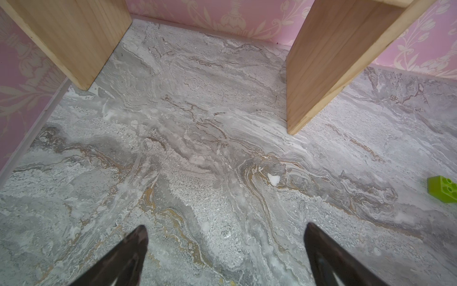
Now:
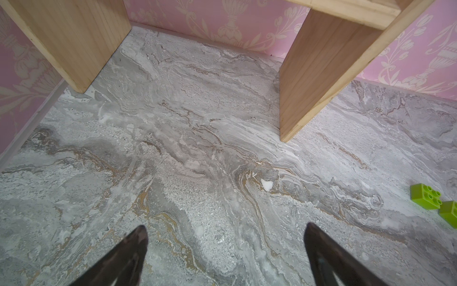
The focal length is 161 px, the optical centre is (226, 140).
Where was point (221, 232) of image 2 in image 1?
[228, 227]
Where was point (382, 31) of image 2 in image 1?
[404, 8]
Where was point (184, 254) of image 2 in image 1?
[191, 250]
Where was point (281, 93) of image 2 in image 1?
[288, 83]
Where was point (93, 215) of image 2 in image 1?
[101, 212]
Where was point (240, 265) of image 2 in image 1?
[247, 260]
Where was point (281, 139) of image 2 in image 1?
[288, 132]
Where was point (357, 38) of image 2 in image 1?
[374, 19]
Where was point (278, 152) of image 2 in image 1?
[286, 145]
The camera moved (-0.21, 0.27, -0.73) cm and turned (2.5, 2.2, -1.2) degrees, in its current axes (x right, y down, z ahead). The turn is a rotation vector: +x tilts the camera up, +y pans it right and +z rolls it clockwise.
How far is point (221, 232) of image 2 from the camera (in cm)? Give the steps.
In image 1: (228, 227)
Lens distortion: small, but non-square pixels can throw off triangulation
Depth by eye ≈ 23.1 cm
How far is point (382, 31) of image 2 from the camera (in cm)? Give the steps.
In image 1: (404, 8)
Lens distortion: small, but non-square pixels can throw off triangulation
Depth by eye ≈ 14.4 cm
